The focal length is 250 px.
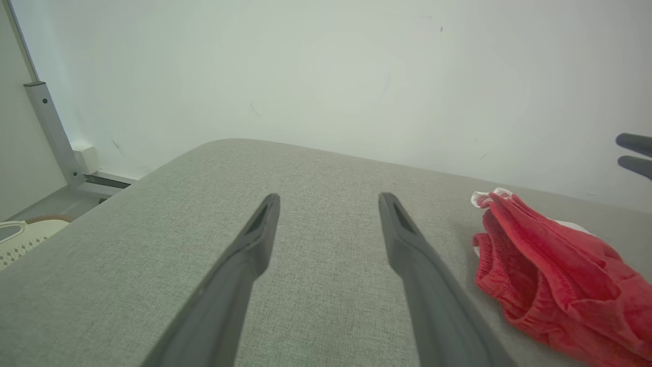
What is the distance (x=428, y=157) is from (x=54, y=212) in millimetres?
1089

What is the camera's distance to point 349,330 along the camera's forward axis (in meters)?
0.189

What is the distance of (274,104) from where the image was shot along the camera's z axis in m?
0.615

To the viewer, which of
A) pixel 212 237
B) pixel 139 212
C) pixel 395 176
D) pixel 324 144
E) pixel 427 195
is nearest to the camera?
pixel 212 237

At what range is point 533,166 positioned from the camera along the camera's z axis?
58.3 cm

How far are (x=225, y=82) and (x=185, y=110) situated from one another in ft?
0.496

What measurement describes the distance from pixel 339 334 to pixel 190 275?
0.453ft

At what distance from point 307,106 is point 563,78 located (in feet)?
1.828

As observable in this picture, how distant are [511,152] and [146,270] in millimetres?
725

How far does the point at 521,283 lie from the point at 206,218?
1.009 ft

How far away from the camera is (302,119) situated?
621 mm

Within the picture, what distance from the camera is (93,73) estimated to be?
0.659 m

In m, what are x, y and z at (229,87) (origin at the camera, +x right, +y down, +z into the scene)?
(-0.246, -0.268, 0.614)

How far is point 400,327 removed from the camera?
19.3cm

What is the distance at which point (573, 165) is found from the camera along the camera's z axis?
564 millimetres

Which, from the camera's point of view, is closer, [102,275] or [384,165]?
[102,275]

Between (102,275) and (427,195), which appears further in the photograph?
(427,195)

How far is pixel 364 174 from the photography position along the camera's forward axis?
1.298 feet

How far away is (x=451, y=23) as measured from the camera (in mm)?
482

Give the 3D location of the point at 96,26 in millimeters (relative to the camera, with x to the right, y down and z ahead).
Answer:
(-604, -438, 598)

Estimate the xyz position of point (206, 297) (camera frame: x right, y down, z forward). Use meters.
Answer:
(-0.030, 0.026, 0.060)

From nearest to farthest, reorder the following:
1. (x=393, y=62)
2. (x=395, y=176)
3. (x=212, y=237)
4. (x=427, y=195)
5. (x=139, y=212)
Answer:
(x=212, y=237), (x=139, y=212), (x=427, y=195), (x=395, y=176), (x=393, y=62)

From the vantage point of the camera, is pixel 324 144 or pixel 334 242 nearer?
pixel 334 242
